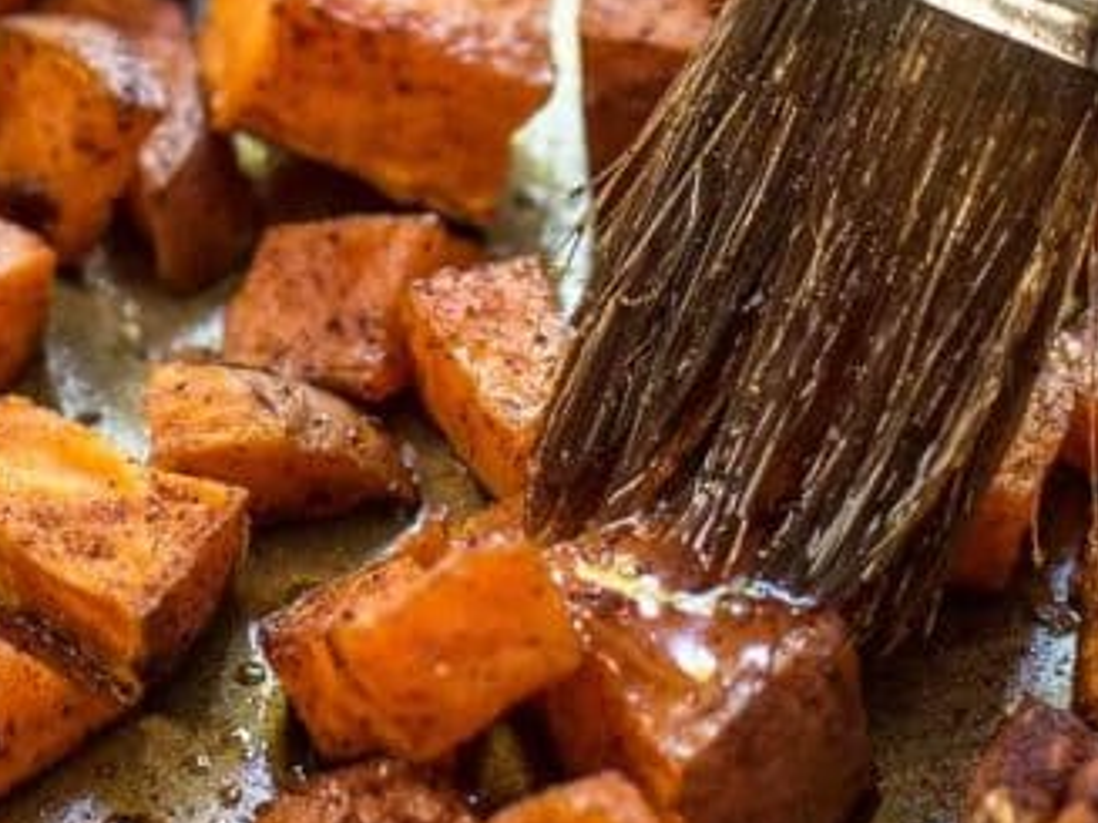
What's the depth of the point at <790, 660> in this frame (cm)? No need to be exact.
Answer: ~35 centimetres.
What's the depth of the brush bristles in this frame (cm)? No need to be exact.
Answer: ~36 centimetres.
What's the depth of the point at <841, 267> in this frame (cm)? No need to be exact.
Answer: ~36 centimetres.
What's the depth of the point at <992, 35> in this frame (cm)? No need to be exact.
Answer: ~36 centimetres.
